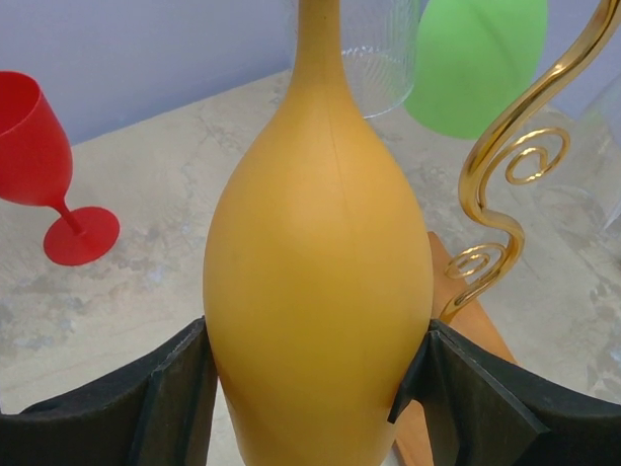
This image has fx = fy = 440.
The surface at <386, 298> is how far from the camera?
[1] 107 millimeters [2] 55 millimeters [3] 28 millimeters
1
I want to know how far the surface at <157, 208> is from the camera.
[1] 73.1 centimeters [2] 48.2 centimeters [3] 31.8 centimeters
2
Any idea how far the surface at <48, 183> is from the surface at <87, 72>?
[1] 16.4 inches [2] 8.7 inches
2
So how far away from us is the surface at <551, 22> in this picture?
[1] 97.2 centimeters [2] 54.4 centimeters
2
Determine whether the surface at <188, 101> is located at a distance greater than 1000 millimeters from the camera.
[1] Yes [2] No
2
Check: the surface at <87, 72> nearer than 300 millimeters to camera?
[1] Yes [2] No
2
